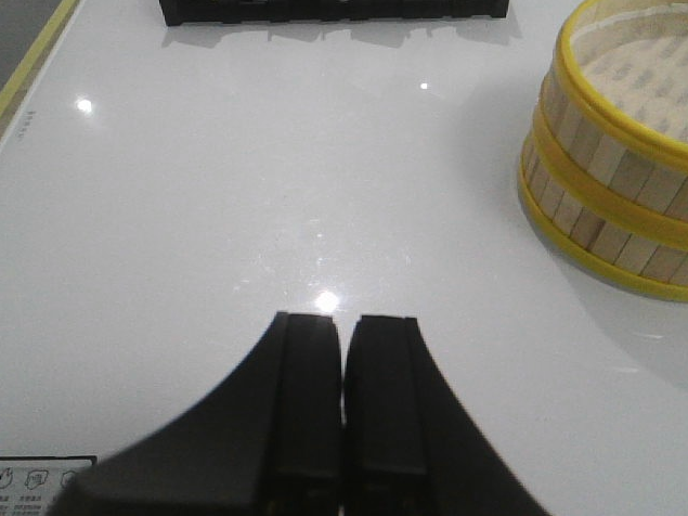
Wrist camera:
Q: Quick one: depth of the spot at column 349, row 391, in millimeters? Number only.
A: 99
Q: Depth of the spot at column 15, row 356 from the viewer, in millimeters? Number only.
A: 375
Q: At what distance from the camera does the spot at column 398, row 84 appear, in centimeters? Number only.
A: 54.7
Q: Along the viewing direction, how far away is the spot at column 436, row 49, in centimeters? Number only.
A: 58.2
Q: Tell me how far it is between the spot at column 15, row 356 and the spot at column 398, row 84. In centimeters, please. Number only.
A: 41.5
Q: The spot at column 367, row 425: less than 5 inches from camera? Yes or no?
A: Yes.
